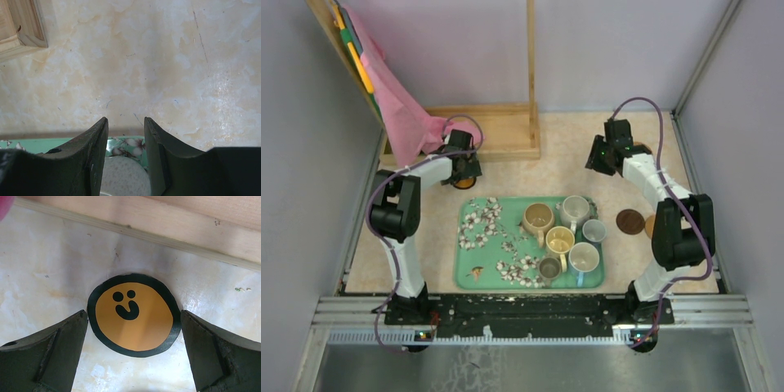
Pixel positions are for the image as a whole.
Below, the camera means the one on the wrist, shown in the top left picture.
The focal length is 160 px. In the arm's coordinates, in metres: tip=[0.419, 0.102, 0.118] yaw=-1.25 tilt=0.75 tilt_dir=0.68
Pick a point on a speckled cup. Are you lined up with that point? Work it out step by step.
Speckled cup: at (122, 175)
Spot straight below the gripper: (148, 101)
Gap right in the image: about -0.020 m
Gap up in the image: about -0.090 m
Image right, in the arm's axes = (cos(yaw), sin(yaw)) = (cos(-1.25), sin(-1.25)) = (0.315, -0.949)
Image up, in the arm's axes = (-sin(yaw), cos(yaw)) = (0.949, 0.315)
Move = gap right * image right + gap up * image up = -0.020 * (0.315, -0.949) + (-0.090) * (0.949, 0.315) = (-0.092, -0.009) m
Target = tip + move = (0.419, 0.102) + (-0.092, -0.009) = (0.327, 0.093) m
Length of the move = sqrt((-0.092)^2 + (-0.009)^2) = 0.092 m
Lined up (within 0.02 m)? 0.092 >= 0.02, so no
